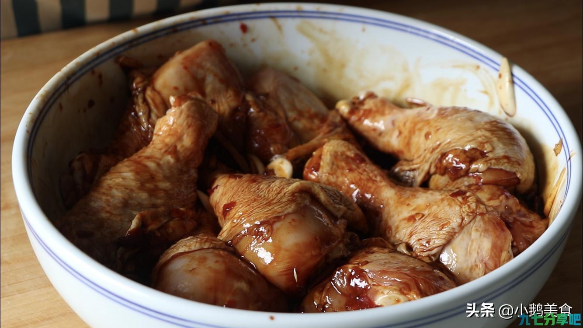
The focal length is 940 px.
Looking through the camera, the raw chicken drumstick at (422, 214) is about 48.4 cm away.
